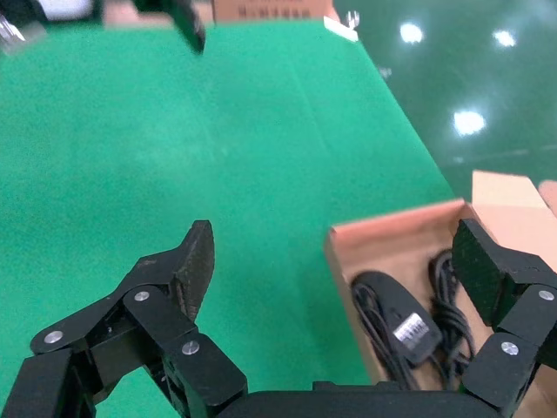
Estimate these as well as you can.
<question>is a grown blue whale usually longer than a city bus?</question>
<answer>yes, a grown blue whale is usually a lot longer than a city bus.</answer>
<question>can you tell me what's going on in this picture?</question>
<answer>a black robot gripper is held over a green work surface, with an open cardboard box holding a black device and coiled cables at the lower right.</answer>
<question>What is the direct line distance between pixel (10, 360) and the point at (397, 314) (cm)?</question>
<answer>About 36.2 cm.</answer>
<question>Which is closest to the camera between pixel (10, 360) and pixel (75, 258)?</question>
<answer>Pixel (10, 360).</answer>
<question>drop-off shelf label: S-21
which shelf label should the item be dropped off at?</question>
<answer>it should go to S-21.</answer>
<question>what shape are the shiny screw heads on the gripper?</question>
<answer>round</answer>
<question>Which of the point at (397, 314) and pixel (35, 77) is at the greater distance from the camera?</question>
<answer>Pixel (35, 77).</answer>
<question>Estimate the distance from the camera to pixel (12, 63). Measure in cm.</question>
<answer>About 60.9 cm.</answer>
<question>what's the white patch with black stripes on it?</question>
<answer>it looks like a barcode label.</answer>
